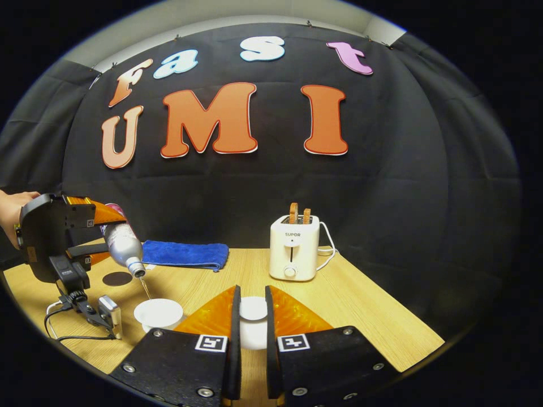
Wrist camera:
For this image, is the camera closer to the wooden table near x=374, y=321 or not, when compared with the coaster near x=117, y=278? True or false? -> True.
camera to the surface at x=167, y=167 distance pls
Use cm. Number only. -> 60.7
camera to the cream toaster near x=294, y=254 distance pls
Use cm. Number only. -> 42.0
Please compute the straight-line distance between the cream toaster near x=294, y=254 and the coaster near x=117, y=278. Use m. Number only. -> 0.522
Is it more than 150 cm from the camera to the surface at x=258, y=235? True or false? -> False.
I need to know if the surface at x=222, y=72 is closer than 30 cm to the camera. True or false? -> False.
